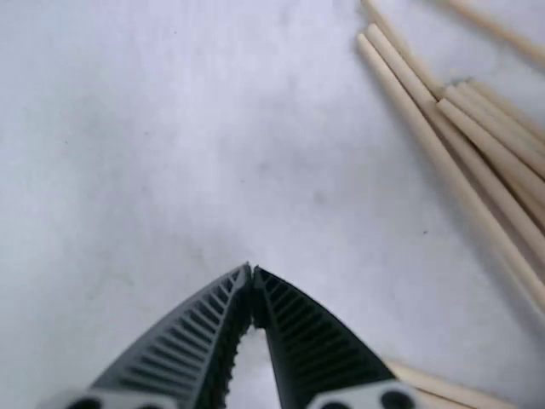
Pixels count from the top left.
> Which one's nearer, the surface at (38, 317) or the surface at (253, 384)?
surface at (253, 384)
> Which is farther from the spot the photo was taken from, the surface at (325, 356) or the surface at (448, 69)?
surface at (448, 69)
> For this image, determine the depth of the surface at (501, 49). Use cm. Number only.
15.7
